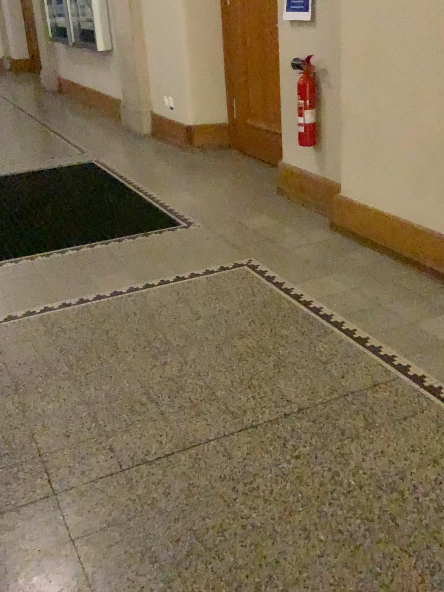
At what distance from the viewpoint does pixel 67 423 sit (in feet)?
7.83

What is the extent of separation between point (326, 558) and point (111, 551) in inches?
21.0

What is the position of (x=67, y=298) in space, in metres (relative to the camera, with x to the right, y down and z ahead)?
(-0.71, 0.01, 3.31)

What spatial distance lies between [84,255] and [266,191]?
146 centimetres

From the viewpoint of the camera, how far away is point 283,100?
446 centimetres

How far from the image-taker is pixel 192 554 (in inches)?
71.6

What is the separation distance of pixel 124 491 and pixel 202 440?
1.01ft

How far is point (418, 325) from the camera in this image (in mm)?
2857

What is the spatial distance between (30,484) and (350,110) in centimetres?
243

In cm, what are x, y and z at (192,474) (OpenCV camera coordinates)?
(-9, 51, 211)

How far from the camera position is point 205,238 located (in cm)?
398

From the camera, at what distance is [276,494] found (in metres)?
2.01

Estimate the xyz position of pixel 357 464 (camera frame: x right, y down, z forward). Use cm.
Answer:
(39, 48, 210)

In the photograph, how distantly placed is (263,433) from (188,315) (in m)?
0.91

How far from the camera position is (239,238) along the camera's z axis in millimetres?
3955

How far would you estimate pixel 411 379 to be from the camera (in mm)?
2489

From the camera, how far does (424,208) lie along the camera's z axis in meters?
3.27

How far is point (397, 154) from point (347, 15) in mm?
741
